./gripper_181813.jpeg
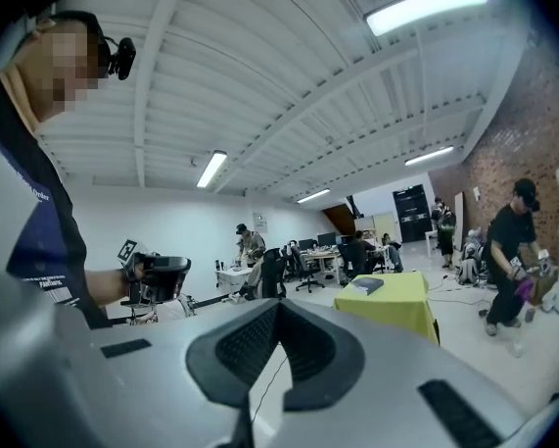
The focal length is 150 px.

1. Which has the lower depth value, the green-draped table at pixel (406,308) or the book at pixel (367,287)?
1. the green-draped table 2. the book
1. the green-draped table
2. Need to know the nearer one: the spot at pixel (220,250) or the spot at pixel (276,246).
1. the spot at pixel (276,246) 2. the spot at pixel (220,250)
2. the spot at pixel (220,250)
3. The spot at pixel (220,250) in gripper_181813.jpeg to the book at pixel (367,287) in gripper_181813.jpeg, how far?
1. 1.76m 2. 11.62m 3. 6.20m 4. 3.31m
4. 3.31m
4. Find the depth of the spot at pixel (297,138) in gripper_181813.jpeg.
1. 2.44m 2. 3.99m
1. 2.44m
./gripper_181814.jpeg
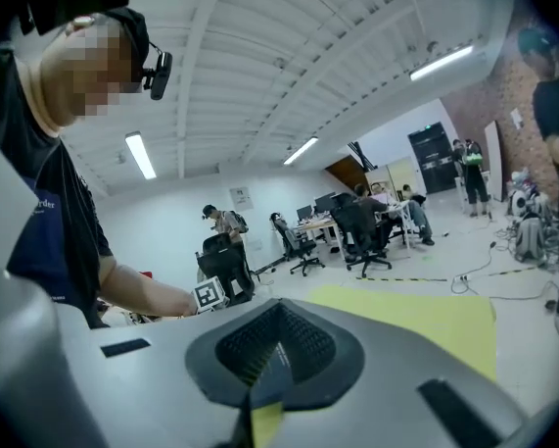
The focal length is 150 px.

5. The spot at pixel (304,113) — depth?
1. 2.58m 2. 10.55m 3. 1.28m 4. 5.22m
1. 2.58m
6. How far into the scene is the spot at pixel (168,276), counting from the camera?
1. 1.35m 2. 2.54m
2. 2.54m
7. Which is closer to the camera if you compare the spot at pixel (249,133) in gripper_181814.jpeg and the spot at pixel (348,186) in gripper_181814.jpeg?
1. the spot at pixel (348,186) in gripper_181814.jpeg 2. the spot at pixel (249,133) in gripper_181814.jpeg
2. the spot at pixel (249,133) in gripper_181814.jpeg
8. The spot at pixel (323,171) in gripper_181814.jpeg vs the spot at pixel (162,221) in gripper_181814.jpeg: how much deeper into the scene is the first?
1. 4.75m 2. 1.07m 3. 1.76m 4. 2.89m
4. 2.89m
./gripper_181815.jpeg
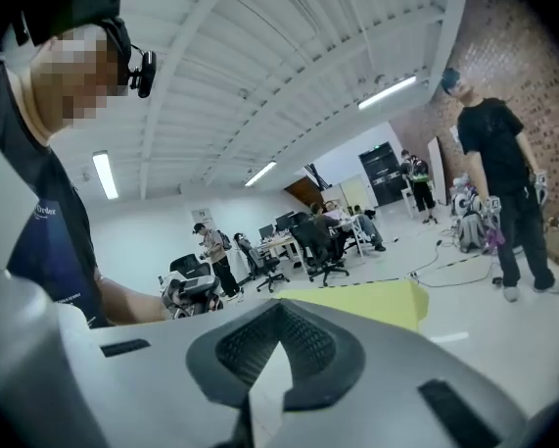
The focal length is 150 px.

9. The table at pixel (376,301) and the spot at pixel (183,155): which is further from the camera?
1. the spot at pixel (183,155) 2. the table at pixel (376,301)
1. the spot at pixel (183,155)
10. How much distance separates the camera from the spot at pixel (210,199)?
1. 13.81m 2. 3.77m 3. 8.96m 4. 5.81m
2. 3.77m
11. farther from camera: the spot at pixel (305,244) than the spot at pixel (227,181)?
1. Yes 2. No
2. No
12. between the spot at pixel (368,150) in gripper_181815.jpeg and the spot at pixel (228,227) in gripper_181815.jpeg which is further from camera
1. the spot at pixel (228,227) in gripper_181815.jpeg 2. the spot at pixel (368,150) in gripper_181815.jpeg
2. the spot at pixel (368,150) in gripper_181815.jpeg
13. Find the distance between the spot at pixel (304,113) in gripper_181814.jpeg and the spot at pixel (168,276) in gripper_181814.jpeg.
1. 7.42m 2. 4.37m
2. 4.37m
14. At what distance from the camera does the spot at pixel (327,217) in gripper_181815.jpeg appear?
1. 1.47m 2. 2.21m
2. 2.21m
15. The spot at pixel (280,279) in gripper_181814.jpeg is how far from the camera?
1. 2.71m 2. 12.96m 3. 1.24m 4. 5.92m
1. 2.71m
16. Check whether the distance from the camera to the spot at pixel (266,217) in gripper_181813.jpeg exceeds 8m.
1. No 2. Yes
1. No
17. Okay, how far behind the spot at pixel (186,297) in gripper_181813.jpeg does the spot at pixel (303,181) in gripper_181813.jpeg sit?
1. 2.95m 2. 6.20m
1. 2.95m
